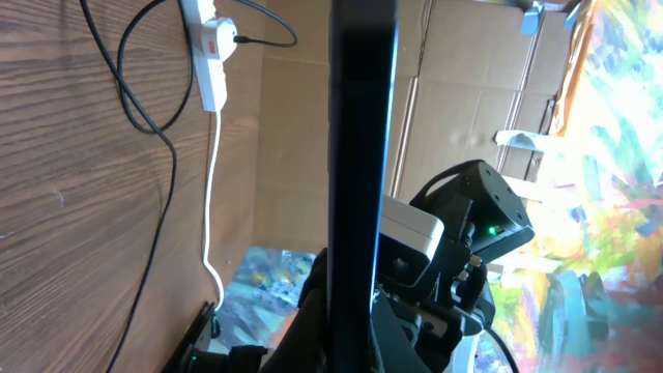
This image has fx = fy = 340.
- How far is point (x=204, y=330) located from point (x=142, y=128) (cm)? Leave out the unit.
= 43.3
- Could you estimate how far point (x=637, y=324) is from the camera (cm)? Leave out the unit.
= 117.9
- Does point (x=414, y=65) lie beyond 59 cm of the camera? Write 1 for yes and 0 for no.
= 1
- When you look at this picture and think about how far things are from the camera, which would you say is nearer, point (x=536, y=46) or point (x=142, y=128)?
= point (x=142, y=128)
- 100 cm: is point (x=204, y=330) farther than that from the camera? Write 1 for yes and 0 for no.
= 0
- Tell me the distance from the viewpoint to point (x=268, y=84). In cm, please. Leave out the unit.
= 96.6
